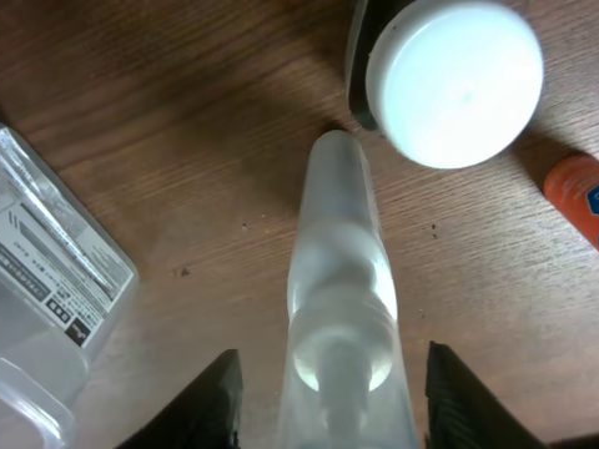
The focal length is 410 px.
Prompt: Does the spot at <192, 294> sit beyond the 18 centimeters mark from the camera? Return a boolean.
Response: true

Prompt: Give me the depth of the spot at <472, 115>. I need it in centimeters.
Response: around 7.2 centimeters

Prompt: is the camera less than 3 centimeters away from the spot at <219, 403>
Return a boolean.
Response: false

Prompt: Can you measure the spot at <472, 115> to the spot at <132, 69> (centimeters)?
Response: around 16.0 centimeters

Prompt: Depth of the spot at <444, 333> minus depth of the spot at <55, 134> (centimeters)?
Response: around 4.3 centimeters

